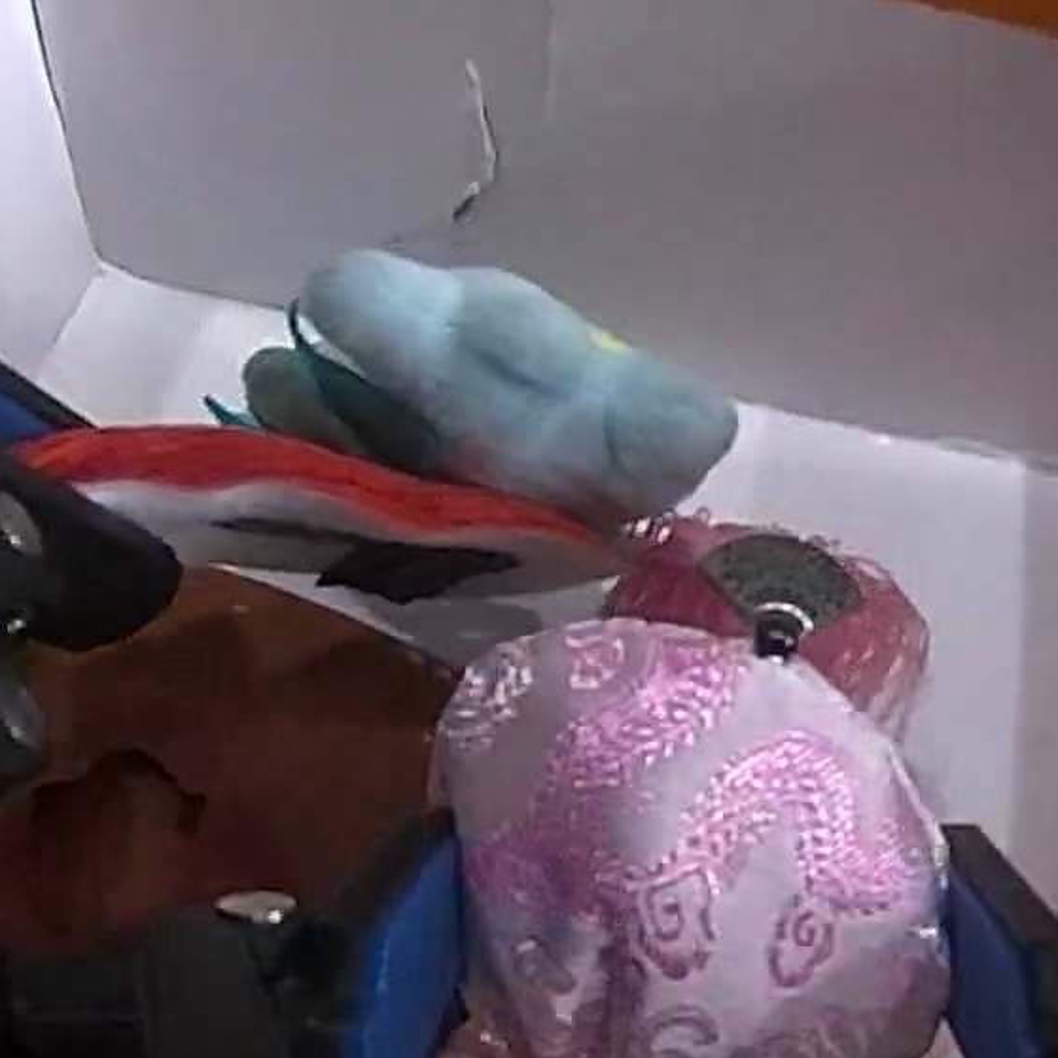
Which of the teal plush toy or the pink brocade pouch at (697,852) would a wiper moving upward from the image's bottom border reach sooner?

The pink brocade pouch

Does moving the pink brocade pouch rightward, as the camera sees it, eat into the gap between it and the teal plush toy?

No

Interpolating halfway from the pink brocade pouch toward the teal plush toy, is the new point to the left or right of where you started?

Left

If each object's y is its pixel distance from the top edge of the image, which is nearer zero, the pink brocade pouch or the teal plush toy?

The teal plush toy

